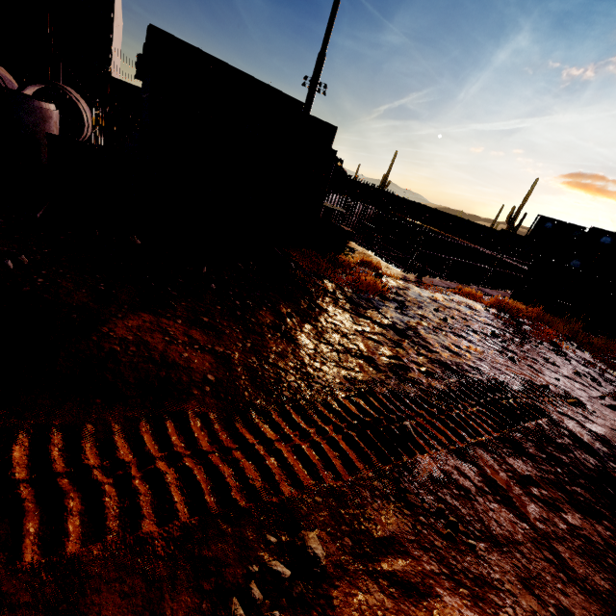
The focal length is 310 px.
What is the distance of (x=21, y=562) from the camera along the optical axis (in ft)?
4.08

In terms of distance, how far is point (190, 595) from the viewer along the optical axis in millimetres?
1341

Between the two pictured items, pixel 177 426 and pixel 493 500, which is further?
pixel 493 500

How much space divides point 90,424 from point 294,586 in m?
1.44

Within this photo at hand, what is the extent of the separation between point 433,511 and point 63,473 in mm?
2255

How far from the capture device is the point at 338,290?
226 inches

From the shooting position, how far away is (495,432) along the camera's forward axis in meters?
3.18

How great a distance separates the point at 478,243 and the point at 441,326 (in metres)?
33.5

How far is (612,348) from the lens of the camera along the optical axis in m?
8.70

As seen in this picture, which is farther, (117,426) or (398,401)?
(398,401)

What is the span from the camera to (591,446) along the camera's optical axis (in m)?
3.51

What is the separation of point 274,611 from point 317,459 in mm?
883

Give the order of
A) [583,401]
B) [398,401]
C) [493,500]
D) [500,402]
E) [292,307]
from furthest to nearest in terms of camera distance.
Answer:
[583,401], [292,307], [500,402], [398,401], [493,500]

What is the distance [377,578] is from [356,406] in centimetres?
132

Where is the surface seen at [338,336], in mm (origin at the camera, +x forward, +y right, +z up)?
(4172, 411, -385)

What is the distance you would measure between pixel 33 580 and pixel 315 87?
48.3 ft

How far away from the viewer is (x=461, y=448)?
2.78m

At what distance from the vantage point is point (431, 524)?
2029 millimetres

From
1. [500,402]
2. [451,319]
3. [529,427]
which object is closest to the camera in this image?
[529,427]

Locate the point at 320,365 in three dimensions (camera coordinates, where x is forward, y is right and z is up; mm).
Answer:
(3305, 129, -614)

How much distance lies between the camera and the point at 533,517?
94.7 inches

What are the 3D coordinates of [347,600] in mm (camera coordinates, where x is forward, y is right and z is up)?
(1465, 190, -1389)

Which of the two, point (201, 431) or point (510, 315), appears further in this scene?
point (510, 315)
